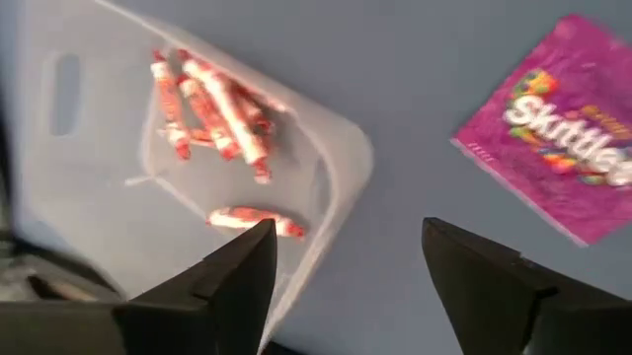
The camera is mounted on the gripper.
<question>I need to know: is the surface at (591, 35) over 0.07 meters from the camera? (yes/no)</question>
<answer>Yes</answer>
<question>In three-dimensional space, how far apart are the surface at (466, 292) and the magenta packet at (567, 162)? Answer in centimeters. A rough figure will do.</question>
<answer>11</answer>
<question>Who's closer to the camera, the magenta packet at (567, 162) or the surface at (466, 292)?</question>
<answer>surface at (466, 292)</answer>
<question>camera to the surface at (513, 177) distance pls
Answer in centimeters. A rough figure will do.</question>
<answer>16</answer>
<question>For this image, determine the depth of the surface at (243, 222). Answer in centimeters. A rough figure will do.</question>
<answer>22</answer>
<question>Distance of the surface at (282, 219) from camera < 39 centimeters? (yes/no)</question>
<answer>Yes</answer>
